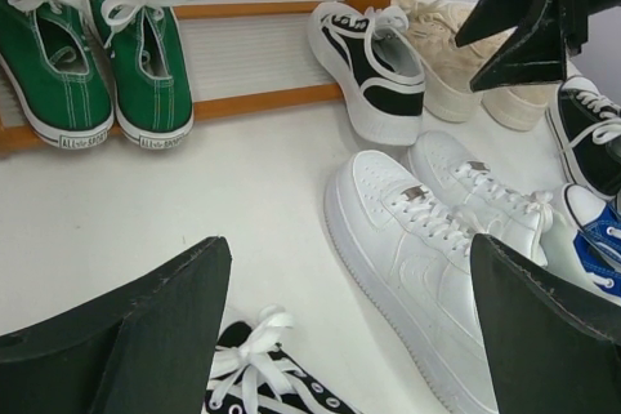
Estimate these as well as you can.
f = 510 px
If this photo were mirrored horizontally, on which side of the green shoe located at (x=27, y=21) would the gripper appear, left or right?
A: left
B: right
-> A
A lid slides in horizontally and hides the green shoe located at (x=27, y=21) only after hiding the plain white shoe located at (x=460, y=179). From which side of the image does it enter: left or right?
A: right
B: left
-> A
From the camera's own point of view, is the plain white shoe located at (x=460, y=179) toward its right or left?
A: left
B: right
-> B
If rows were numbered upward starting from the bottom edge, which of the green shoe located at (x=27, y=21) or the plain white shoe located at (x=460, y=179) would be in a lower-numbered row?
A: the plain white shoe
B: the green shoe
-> A
